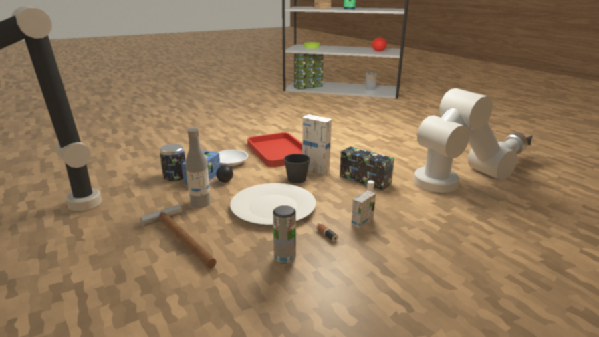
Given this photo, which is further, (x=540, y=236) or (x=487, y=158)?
(x=487, y=158)

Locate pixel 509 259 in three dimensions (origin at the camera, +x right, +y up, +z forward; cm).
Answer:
(50.7, -21.9, 101.4)

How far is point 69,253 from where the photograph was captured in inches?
40.32

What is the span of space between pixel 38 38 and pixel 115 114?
1106 millimetres

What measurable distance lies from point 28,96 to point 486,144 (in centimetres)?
240.3

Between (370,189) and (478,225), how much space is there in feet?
1.060

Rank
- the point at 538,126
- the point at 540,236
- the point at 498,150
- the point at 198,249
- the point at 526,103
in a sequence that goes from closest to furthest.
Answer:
1. the point at 198,249
2. the point at 540,236
3. the point at 498,150
4. the point at 538,126
5. the point at 526,103

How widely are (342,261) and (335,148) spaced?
74.5 cm

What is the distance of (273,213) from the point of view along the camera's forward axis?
0.949 meters

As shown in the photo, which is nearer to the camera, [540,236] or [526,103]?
[540,236]

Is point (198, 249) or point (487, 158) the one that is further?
point (487, 158)

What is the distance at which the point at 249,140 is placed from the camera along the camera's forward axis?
1.678 meters

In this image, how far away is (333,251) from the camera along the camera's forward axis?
1040 mm

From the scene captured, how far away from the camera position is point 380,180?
1.338m

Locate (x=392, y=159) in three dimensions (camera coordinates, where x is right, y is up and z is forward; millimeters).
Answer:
(295, 29, 1337)

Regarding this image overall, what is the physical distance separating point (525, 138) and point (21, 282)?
158.2cm

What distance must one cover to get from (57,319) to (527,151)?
165.2 cm

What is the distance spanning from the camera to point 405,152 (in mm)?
1639

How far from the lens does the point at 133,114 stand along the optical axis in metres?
2.080

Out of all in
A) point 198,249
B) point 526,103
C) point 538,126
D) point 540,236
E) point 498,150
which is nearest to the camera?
point 198,249

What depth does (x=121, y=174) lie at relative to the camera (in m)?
1.439

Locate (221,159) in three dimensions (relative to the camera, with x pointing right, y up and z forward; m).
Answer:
(-0.288, 0.033, 1.551)

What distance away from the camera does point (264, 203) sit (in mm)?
1251
